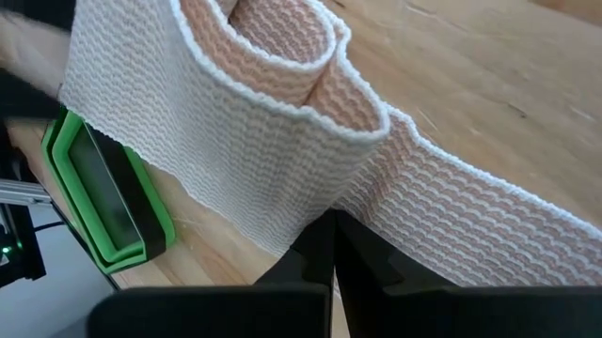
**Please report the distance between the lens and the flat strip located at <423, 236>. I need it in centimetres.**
8.7 centimetres.

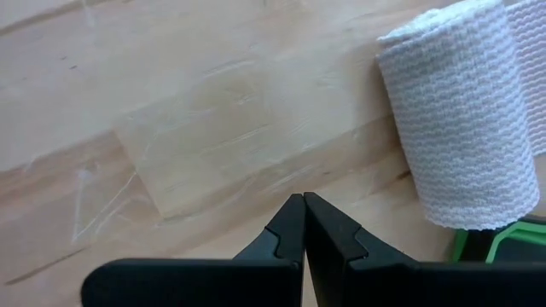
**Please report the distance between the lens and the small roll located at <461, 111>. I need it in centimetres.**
10.3 centimetres.

